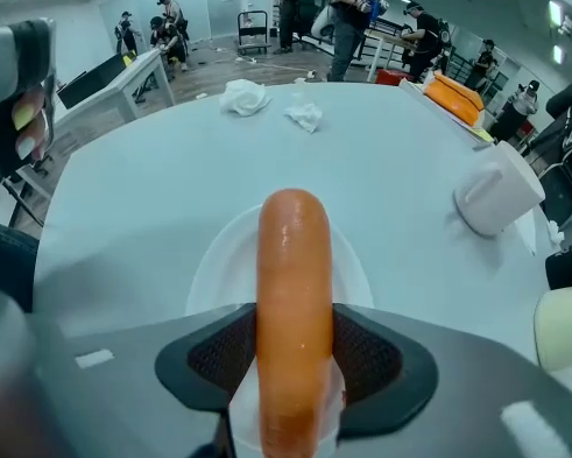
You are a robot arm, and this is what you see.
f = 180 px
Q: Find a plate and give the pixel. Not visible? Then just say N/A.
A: (214, 274)
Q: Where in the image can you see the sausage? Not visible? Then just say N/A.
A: (292, 262)
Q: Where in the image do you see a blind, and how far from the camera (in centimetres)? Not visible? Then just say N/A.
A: N/A
